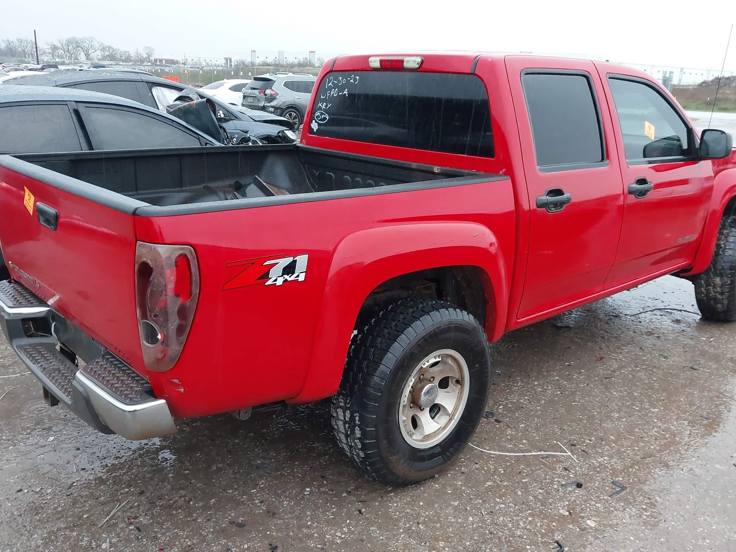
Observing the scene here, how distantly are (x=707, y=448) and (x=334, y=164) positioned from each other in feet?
8.94

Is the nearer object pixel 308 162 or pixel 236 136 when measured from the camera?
pixel 308 162

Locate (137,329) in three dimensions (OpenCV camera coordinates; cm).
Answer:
(-81, 19, 220)

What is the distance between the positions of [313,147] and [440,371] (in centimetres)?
197

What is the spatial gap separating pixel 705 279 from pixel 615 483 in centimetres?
249

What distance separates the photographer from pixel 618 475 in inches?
122

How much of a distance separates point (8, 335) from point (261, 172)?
1874 mm

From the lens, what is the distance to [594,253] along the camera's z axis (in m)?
3.57

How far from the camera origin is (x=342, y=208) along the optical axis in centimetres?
241

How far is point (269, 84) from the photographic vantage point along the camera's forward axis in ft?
70.2

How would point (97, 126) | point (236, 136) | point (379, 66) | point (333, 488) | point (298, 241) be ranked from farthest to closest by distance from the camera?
1. point (236, 136)
2. point (97, 126)
3. point (379, 66)
4. point (333, 488)
5. point (298, 241)

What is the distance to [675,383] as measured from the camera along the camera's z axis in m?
4.10

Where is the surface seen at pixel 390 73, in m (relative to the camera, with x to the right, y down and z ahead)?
(0.13, -1.18, 3.64)

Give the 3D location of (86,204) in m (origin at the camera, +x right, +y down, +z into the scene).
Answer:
(-1.02, -0.26, 2.29)

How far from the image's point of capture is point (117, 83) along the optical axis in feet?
26.1

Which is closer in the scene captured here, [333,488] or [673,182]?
[333,488]

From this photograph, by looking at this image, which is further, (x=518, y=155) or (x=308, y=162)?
(x=308, y=162)

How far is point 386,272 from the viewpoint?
2544 mm

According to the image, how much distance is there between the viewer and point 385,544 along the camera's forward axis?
2592mm

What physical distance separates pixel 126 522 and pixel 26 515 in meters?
0.44

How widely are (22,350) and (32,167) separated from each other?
0.82 meters

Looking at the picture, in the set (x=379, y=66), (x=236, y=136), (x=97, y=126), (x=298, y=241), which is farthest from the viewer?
(x=236, y=136)

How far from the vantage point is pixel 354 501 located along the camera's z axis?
9.41 feet
